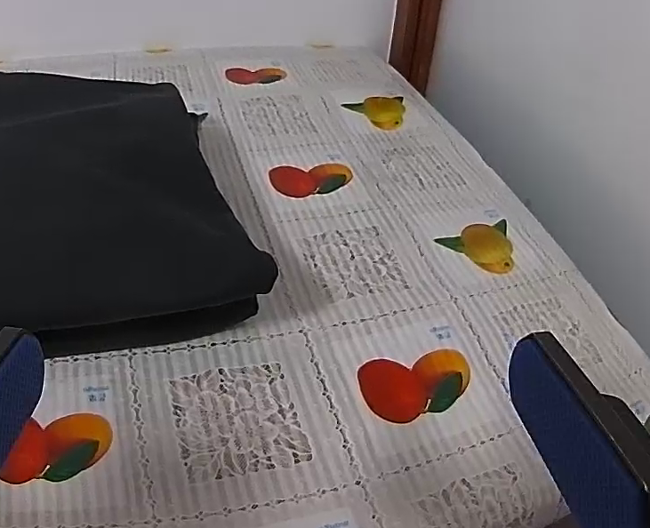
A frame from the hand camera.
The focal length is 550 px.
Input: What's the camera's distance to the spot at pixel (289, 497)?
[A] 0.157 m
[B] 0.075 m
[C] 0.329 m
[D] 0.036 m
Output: [C]
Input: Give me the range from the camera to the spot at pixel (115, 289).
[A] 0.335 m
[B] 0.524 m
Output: [A]
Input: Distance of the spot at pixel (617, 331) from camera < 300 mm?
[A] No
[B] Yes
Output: [A]
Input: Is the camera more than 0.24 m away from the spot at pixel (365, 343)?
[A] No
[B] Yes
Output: [B]
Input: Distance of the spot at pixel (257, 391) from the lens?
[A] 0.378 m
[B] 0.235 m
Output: [A]
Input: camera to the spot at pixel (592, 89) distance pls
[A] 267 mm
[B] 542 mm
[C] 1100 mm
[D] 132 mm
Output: [B]
